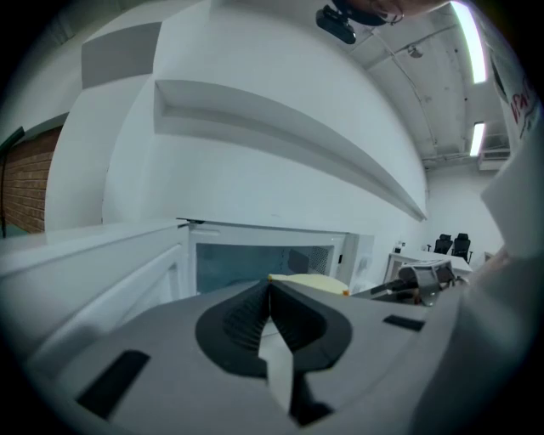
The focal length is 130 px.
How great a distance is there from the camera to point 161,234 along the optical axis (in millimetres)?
79

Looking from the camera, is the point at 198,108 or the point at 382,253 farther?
the point at 382,253

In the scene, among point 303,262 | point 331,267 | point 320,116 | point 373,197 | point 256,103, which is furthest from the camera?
point 373,197

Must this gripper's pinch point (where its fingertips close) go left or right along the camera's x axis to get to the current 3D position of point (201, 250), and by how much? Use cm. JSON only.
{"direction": "left", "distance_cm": 24.8}

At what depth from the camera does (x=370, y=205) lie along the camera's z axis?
93.6cm

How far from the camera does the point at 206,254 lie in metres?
0.401

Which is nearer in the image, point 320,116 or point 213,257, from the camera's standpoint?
point 213,257

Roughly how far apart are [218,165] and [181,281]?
0.471 meters

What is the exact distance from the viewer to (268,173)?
1.848 feet

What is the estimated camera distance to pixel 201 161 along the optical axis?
1.468 feet

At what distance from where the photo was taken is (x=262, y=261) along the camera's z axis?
1.584 ft

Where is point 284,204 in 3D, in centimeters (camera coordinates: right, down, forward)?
(5.6, -6.4, 60.1)

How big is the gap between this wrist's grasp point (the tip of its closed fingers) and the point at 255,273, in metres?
0.400

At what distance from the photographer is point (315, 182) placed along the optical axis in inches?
26.59

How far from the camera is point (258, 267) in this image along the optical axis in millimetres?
476

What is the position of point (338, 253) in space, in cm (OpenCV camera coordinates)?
(16.2, 8.8, 28.7)

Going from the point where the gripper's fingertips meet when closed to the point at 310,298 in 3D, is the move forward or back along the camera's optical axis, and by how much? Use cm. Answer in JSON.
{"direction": "back", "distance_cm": 3.7}

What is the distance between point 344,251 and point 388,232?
145.3 centimetres

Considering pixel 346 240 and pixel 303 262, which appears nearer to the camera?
pixel 346 240

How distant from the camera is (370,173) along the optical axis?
90.4cm

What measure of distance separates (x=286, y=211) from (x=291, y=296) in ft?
1.760

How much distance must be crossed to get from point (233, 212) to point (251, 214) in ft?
0.248

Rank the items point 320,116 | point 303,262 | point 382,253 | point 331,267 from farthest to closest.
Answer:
1. point 382,253
2. point 320,116
3. point 303,262
4. point 331,267

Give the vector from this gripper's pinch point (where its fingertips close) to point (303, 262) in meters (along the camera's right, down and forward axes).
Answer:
(0.086, 0.079, 0.255)

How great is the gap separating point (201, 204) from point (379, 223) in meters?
1.444

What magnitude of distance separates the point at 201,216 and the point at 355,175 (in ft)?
3.360

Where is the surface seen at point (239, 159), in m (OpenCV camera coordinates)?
(-0.141, -0.250, 0.509)
